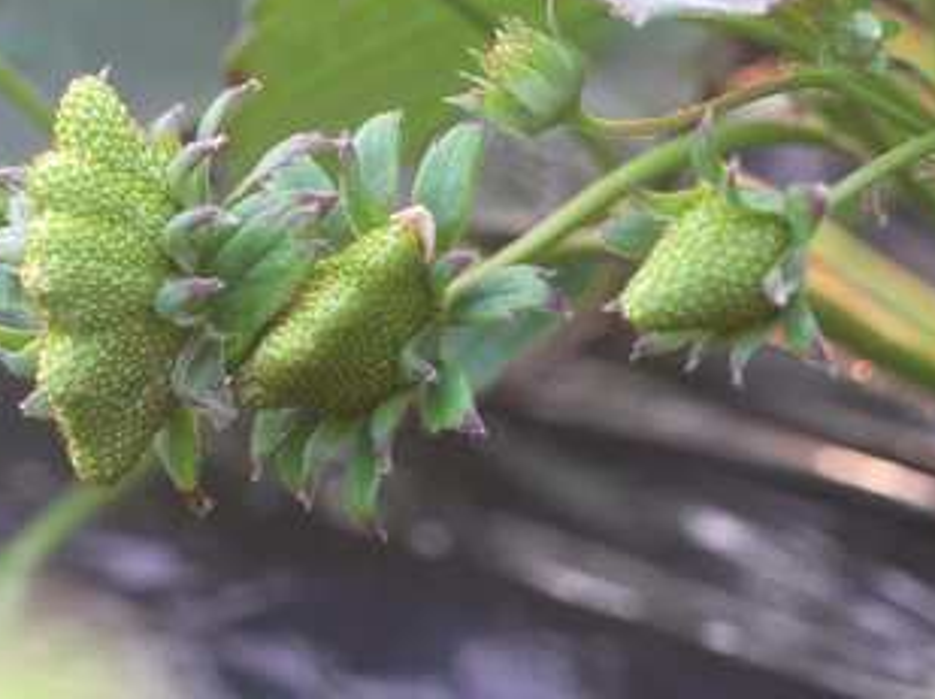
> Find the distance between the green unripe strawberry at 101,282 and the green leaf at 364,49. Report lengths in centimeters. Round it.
7 centimeters
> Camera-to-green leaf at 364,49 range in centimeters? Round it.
27 centimeters
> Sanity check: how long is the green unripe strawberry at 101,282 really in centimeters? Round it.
3 centimeters
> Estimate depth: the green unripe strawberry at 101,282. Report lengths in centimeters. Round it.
21 centimeters
